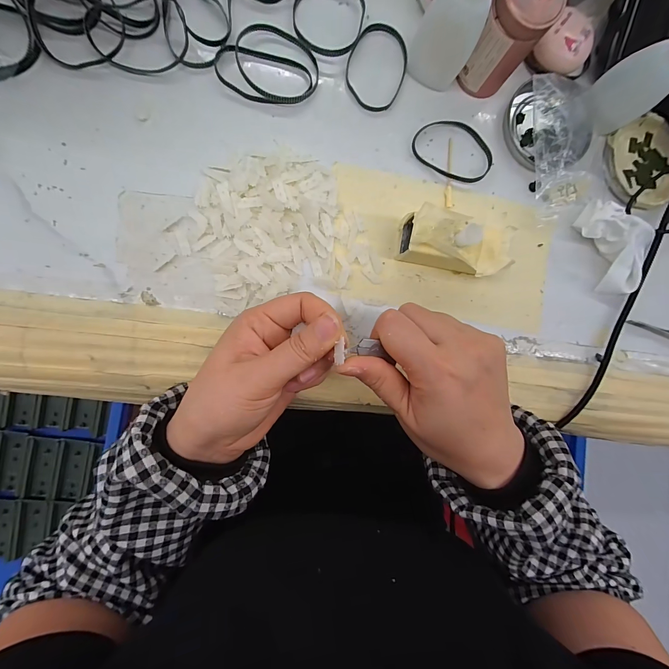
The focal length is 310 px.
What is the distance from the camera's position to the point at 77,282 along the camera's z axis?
231mm

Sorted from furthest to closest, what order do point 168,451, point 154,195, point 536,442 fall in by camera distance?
1. point 154,195
2. point 536,442
3. point 168,451

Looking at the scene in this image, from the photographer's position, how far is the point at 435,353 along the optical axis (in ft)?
0.553

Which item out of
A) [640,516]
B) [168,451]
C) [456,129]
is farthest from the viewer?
[640,516]

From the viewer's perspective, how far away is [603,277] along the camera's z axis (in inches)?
10.99

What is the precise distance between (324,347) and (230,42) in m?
0.248

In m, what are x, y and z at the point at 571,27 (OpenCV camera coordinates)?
(0.194, -0.251, 0.252)

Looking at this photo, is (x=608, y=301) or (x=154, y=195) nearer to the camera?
(x=154, y=195)

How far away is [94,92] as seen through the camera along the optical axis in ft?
0.748

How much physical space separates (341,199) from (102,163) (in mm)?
182

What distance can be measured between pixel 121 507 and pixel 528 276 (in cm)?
35.1

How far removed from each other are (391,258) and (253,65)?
182mm

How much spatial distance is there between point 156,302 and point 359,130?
21.4cm

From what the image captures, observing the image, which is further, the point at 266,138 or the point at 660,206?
the point at 660,206

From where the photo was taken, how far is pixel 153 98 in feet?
0.769

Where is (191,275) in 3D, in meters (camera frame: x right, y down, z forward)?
(-0.111, -0.046, 0.241)

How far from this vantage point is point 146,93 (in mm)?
234

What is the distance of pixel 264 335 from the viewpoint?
191 mm

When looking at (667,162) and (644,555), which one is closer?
(667,162)

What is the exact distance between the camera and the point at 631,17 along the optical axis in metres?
0.274

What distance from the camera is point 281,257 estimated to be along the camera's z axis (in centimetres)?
24.2

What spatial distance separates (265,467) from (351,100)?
0.294 meters

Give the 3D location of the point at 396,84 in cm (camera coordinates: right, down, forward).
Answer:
(5.2, -20.7, 25.7)
